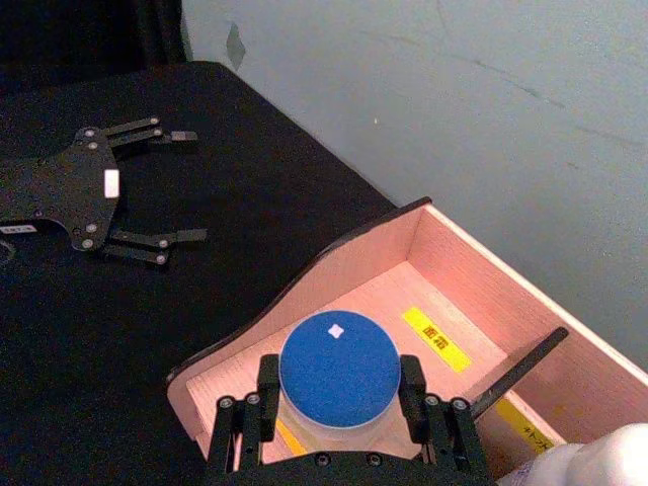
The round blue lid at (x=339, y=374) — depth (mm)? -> Roughly 153 millimetres
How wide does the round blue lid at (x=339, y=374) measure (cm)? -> Roughly 4.6 centimetres
